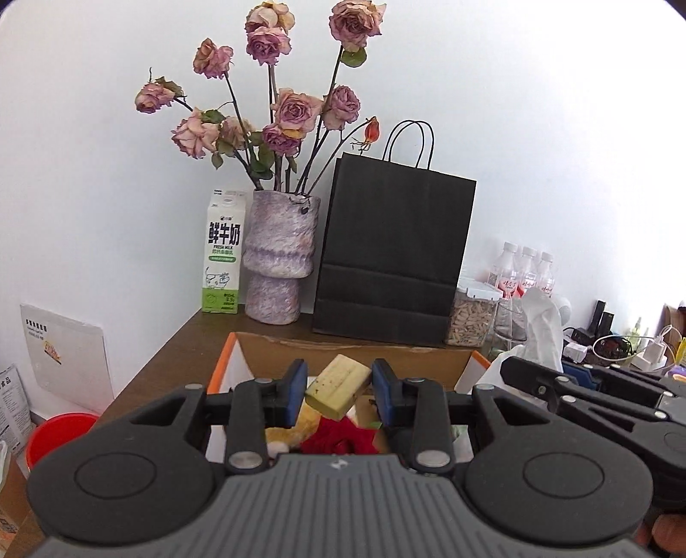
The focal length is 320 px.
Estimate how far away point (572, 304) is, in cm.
72.5
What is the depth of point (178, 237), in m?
0.645
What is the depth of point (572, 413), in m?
0.104
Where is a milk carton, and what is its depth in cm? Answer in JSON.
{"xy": [225, 231], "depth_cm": 55.3}
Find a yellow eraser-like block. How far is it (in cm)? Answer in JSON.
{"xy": [332, 394], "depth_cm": 13.7}
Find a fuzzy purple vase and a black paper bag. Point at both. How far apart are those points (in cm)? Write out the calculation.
Fuzzy purple vase: at (279, 241), depth ≈ 53.3 cm
Black paper bag: at (398, 221), depth ≈ 55.3 cm
Offset in the image plane ≈ 20.9 cm
Depth offset = 55.3 - 53.3 = 2.0 cm
Total distance = √(offset in the image plane² + depth offset²) = √(20.9² + 2.0²) = 21.0 cm
